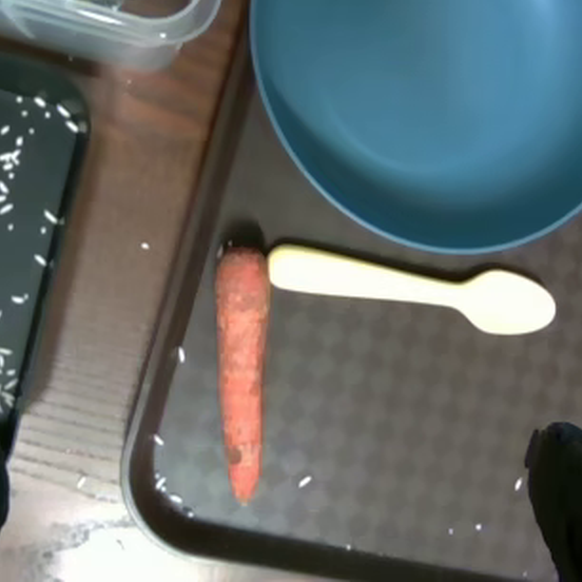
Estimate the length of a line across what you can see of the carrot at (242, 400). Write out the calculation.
True size ≈ 12.8 cm
Edge pixels: (242, 250), (242, 503)
Apparent size = 503 - 250 = 253 px
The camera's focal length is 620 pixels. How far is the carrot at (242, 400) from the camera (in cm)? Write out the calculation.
Distance = focal length · true size / apparent size = 620 · 12.8 / 253 = 31.4 cm
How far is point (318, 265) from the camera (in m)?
0.314
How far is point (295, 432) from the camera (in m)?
0.323
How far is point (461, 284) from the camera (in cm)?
33.1
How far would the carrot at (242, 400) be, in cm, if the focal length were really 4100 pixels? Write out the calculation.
Distance = focal length · true size / apparent size = 4100 · 12.8 / 253 = 207.4 cm
